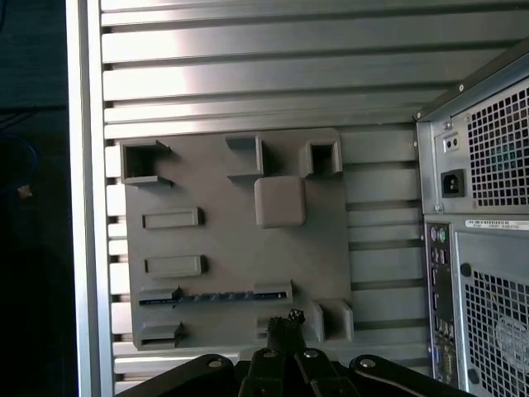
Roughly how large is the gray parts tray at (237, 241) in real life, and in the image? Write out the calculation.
Actual size ~ 21.5 cm
Edge pixels: (129, 246), (347, 234)
Size in pixels = sqrt((347 - 129)**2 + (246 - 234)**2) = 218 px
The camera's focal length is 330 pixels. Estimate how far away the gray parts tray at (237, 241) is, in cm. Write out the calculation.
Depth = focal length * actual size / size in pixels = 330 * 21.5 / 218 = 32.5 cm
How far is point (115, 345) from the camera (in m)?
0.33
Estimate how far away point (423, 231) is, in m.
0.32
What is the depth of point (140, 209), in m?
0.32
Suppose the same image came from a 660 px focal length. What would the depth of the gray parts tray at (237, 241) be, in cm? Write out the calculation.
Depth = focal length * actual size / size in pixels = 660 * 21.5 / 218 = 65.1 cm
